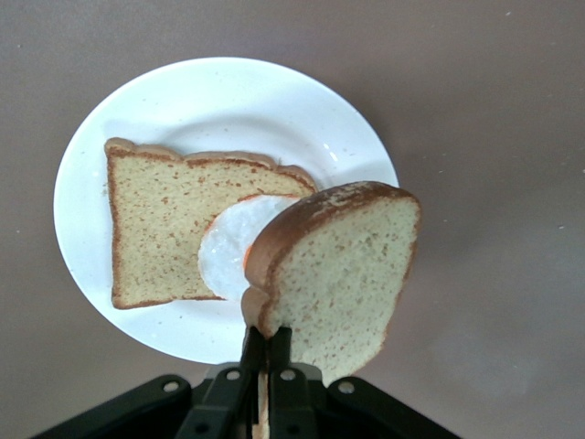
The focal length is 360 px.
Depth to the white plate at x=229, y=101, please.
Maybe 208 mm.
How far back from the lens is the bread slice at x=155, y=219?
Roughly 220 mm.
